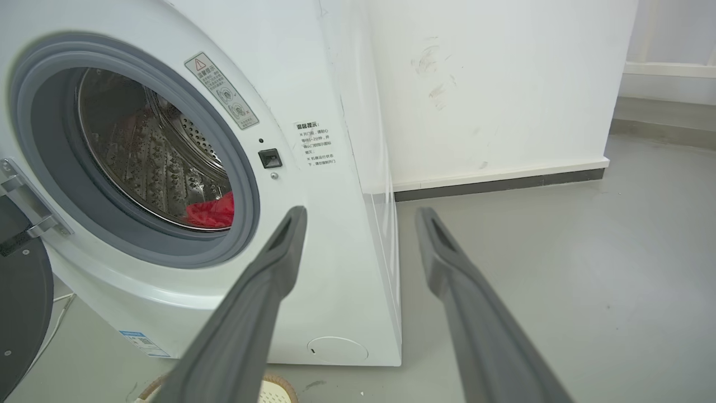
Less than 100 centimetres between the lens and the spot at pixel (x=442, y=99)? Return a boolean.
true

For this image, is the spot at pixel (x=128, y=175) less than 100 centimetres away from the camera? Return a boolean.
true

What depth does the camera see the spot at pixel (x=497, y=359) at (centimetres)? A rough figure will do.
6 centimetres

